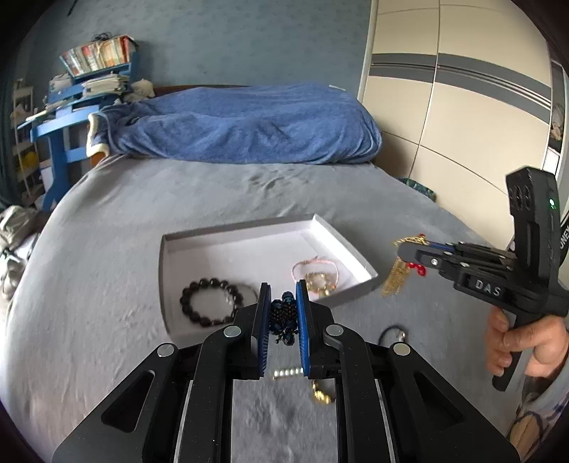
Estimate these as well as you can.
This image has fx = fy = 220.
Of the spot at pixel (303, 303) and the spot at pixel (340, 238), the more distant from the viewpoint is the spot at pixel (340, 238).
Of the spot at pixel (334, 387) and the spot at pixel (283, 174), the camera is farther from the spot at pixel (283, 174).
The spot at pixel (171, 266) appears at a camera distance of 30.9cm.
In this image, the depth of the spot at pixel (296, 106) is roughly 94.0cm.
Along the camera's viewing axis, the spot at pixel (358, 253) is 34.3cm out.
